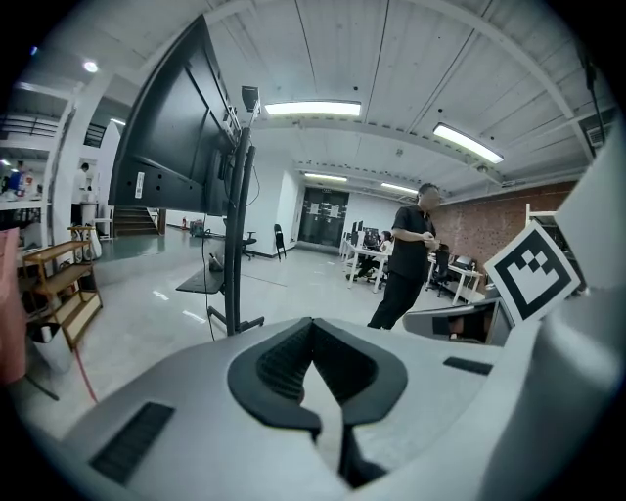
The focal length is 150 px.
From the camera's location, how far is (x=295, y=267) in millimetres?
3441

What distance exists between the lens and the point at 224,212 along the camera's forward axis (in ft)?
2.429

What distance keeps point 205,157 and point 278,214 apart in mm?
3302

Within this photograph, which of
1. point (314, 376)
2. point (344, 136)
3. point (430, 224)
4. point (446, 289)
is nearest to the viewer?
point (314, 376)

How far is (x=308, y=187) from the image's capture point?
4.985m

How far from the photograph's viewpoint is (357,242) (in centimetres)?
267.1

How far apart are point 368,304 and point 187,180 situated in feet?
7.889

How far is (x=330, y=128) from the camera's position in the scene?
6.651ft

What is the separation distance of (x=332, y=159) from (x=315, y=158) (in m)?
0.456

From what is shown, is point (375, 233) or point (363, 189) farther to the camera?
point (363, 189)

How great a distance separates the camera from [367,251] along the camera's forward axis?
8.140 feet

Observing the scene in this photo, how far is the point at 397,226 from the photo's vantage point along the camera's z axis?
1114 mm

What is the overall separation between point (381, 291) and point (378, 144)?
2982mm

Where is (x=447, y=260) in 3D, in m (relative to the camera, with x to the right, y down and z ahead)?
(3.096, 0.298, 2.690)

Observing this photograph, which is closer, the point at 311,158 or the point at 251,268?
the point at 251,268

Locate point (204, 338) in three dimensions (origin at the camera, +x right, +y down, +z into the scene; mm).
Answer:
(-890, 750, 952)

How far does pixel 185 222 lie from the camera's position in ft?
13.058

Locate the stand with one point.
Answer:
(235,245)
